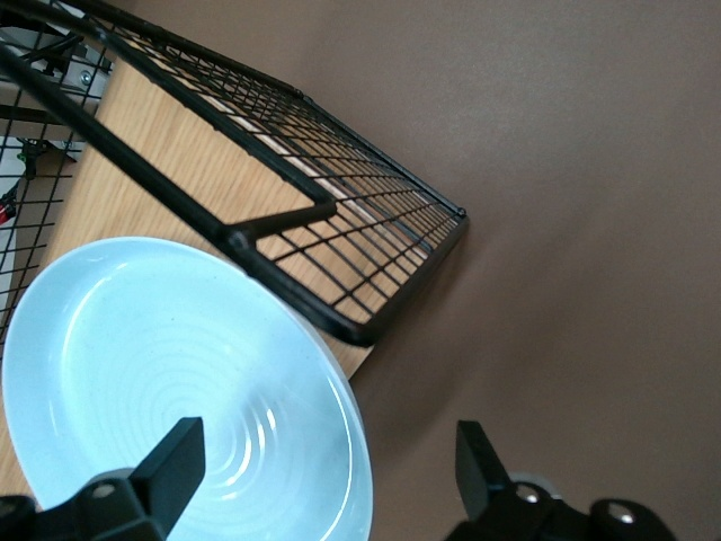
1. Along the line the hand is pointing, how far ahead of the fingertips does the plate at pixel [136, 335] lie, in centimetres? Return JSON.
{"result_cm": 3.9}
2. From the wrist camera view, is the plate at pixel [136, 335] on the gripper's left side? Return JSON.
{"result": true}
